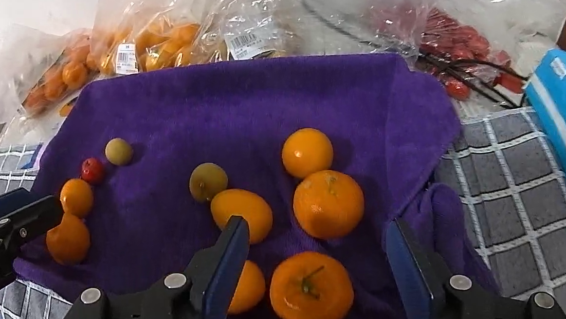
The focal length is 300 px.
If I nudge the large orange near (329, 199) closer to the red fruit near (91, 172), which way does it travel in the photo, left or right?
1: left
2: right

1

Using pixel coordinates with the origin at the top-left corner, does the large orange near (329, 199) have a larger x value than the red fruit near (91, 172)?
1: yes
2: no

1

